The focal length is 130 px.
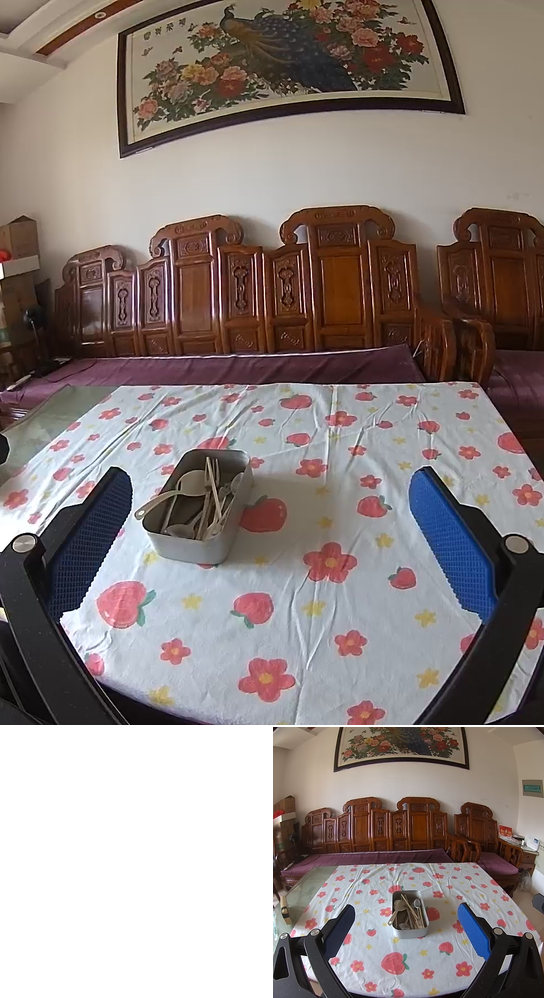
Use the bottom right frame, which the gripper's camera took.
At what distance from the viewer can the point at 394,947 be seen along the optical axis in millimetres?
346

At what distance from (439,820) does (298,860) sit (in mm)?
1913

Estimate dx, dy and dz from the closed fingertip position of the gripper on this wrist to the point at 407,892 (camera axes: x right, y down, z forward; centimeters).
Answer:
(-0.2, 8.9, 42.1)

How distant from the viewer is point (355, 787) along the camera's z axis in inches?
52.98

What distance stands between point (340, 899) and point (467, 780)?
1892 millimetres

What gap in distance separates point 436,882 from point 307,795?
2096 mm

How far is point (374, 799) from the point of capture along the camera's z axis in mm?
1392

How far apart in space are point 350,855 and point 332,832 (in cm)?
44.8

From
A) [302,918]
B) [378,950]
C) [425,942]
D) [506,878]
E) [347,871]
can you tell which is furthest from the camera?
[506,878]

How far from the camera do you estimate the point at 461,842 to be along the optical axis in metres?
1.06

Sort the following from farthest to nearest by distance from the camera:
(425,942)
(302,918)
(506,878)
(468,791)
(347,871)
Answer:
(468,791), (506,878), (347,871), (302,918), (425,942)

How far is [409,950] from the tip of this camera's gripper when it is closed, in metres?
0.32

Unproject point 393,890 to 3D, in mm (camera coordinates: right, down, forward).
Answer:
(-75, 141, 635)

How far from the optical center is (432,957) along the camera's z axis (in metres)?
0.31

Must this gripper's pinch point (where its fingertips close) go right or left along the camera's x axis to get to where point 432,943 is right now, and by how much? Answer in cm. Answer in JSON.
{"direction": "right", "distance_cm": 8.4}

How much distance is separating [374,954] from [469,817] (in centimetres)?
170.6

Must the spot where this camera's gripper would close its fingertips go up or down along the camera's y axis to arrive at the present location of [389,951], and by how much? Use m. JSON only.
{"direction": "down", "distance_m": 0.240}

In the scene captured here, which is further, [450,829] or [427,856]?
[450,829]

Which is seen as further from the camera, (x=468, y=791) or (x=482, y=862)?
(x=468, y=791)

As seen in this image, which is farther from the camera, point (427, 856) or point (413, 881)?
point (427, 856)

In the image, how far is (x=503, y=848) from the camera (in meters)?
1.38

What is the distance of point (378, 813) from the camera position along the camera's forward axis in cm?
144.6

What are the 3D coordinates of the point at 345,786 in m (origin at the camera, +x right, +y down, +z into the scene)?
(-0.816, -1.021, 1.321)

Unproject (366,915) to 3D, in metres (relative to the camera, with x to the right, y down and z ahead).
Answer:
(-0.173, 0.216, 0.474)

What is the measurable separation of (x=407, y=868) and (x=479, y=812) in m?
1.35

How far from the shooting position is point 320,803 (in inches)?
53.88

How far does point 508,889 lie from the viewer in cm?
114.8
